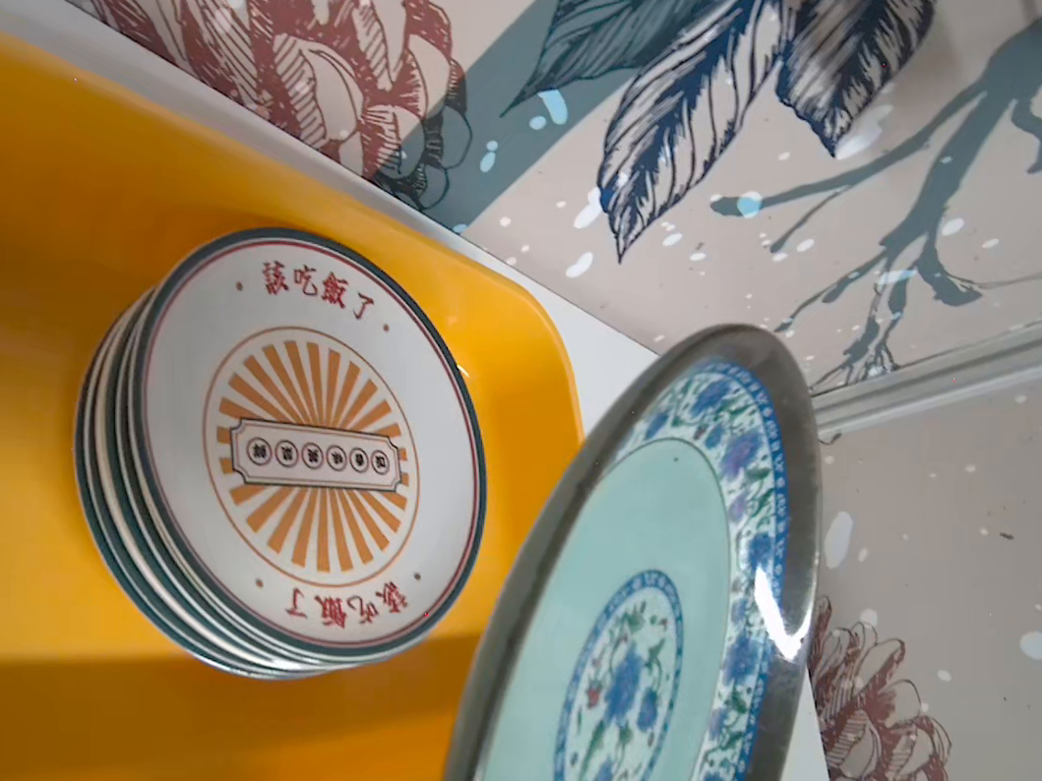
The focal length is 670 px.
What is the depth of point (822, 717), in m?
0.777
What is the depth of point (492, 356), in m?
0.421
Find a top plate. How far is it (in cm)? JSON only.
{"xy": [295, 380], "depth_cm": 29.7}
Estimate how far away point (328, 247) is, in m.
0.315
